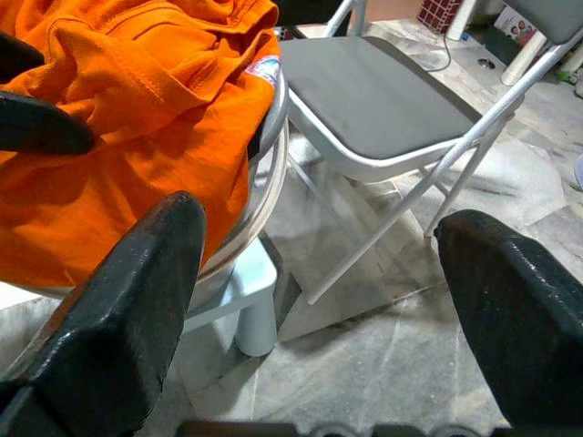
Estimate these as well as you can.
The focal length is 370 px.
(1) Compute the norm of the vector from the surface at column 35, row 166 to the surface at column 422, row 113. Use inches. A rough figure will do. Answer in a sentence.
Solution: The actual distance between the surface at column 35, row 166 and the surface at column 422, row 113 is close to 26 in.
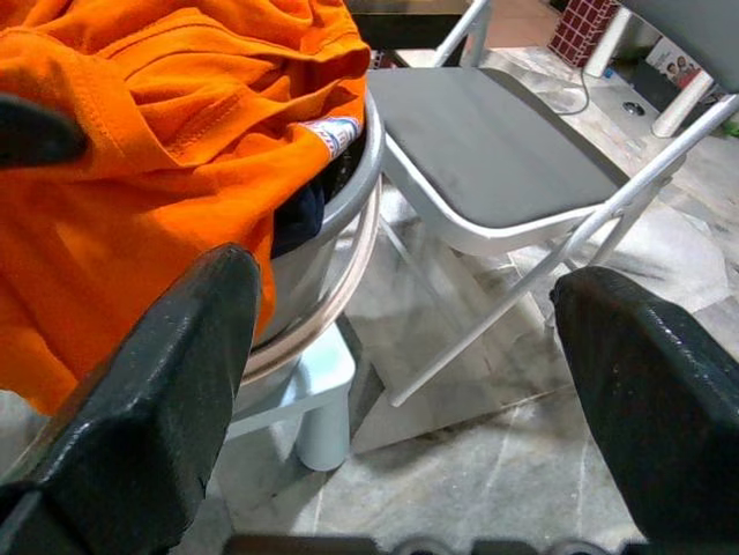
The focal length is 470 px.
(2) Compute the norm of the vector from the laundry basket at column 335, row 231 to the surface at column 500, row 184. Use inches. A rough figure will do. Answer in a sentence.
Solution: The actual distance between the laundry basket at column 335, row 231 and the surface at column 500, row 184 is close to 16 in.
